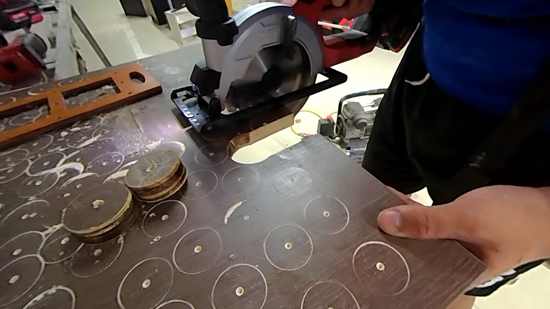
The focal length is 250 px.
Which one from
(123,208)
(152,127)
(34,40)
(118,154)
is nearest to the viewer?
(123,208)

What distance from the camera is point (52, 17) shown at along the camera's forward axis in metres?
0.927

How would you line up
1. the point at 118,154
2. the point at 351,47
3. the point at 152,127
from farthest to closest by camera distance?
the point at 351,47 → the point at 152,127 → the point at 118,154

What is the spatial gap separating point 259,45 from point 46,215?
255 millimetres

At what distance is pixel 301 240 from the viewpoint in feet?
0.596

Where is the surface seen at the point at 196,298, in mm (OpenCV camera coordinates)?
(-50, 91, 158)

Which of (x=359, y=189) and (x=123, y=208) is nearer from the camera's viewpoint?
(x=123, y=208)

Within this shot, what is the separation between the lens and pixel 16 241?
0.637ft

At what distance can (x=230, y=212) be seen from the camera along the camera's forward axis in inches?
7.99

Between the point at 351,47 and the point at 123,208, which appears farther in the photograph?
the point at 351,47

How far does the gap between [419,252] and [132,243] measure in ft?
0.683

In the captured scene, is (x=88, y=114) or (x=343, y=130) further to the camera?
(x=343, y=130)

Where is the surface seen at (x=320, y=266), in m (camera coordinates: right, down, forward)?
(0.031, 0.075, 0.168)

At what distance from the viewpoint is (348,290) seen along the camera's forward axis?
15.6 centimetres

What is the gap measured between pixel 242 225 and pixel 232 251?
2.2 cm

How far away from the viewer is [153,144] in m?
0.273

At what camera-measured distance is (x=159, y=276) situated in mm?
169

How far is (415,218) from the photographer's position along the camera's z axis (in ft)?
0.558

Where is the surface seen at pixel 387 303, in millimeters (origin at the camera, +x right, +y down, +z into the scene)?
(68, 90, 149)

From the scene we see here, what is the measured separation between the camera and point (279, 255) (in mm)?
175

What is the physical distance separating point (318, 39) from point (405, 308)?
29.8cm

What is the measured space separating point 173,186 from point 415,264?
19.1 cm

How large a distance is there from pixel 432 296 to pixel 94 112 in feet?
1.308
